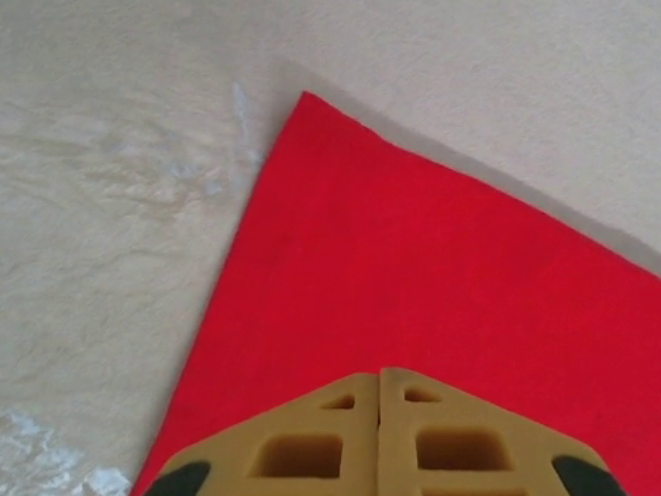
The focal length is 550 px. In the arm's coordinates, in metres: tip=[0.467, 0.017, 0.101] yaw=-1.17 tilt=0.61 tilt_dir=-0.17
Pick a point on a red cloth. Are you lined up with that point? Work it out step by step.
Red cloth: at (375, 258)
Where the gripper would land if it went straight down: (284, 319)
Gap right in the image ≈ 0.029 m
Gap up in the image ≈ 0.018 m
Image right, in the arm's axes = (cos(yaw), sin(yaw)) = (cos(-1.17), sin(-1.17)) = (0.390, -0.921)
Image up, in the arm's axes = (-sin(yaw), cos(yaw)) = (0.921, 0.390)
Move = gap right * image right + gap up * image up = 0.029 * (0.390, -0.921) + 0.018 * (0.921, 0.390) = (0.028, -0.020) m
Target = tip + move = (0.467, 0.017) + (0.028, -0.020) = (0.495, -0.003) m
Length of the move = sqrt(0.028^2 + (-0.020)^2) = 0.034 m
Lined up (within 0.02 m)? 0.034 >= 0.02, so no
